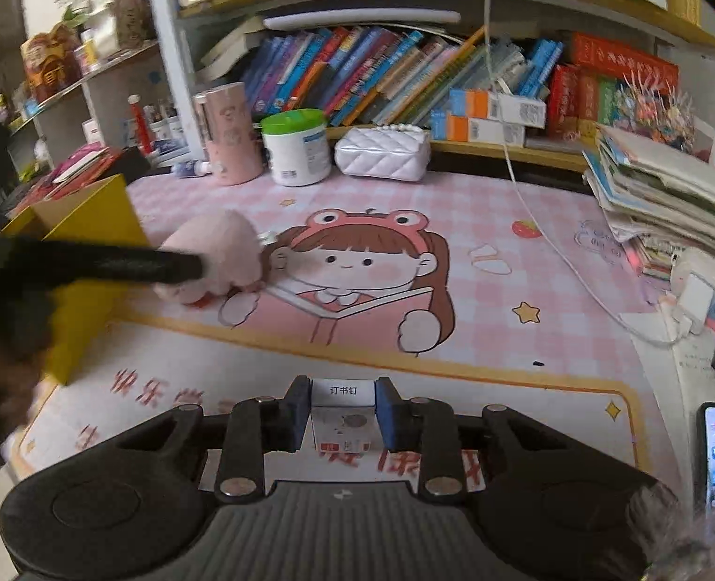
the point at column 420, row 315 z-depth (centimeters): 28.0
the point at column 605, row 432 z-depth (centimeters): 18.1
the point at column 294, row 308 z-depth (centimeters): 29.8
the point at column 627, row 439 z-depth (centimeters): 17.2
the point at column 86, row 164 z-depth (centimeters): 61.0
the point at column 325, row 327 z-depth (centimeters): 27.8
